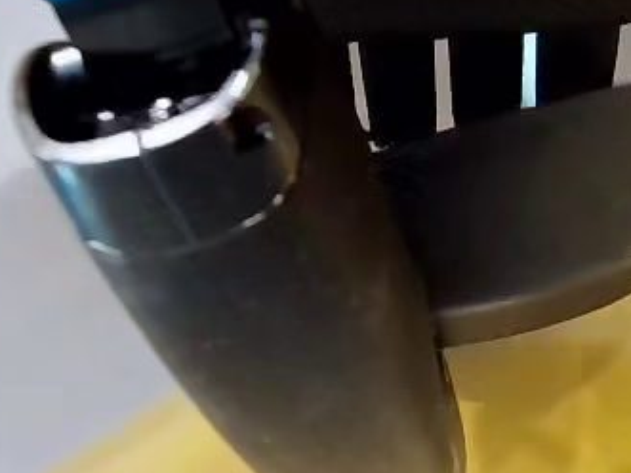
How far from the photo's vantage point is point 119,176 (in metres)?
0.058

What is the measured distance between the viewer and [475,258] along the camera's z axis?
0.233ft

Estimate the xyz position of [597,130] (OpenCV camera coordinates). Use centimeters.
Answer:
(3.5, -1.3, 6.8)

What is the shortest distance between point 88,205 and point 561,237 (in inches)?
2.07

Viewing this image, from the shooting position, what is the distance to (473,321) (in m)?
0.073

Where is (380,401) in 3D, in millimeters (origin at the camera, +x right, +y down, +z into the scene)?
(8, 21, 72)

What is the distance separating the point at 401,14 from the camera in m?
0.065

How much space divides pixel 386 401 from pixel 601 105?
0.046 meters

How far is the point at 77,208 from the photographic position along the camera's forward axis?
0.204ft

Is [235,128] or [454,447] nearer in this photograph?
[235,128]

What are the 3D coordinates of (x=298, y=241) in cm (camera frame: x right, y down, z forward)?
(-0.2, 0.0, 6.0)

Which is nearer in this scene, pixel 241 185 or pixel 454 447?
pixel 241 185

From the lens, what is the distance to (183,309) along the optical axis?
0.065 m

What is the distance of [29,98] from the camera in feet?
0.202

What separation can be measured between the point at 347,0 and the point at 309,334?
37 millimetres

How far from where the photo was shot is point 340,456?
7.7 centimetres

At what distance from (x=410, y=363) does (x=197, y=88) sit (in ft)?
0.130

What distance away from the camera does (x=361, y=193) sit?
0.064 m

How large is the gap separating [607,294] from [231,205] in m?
0.048
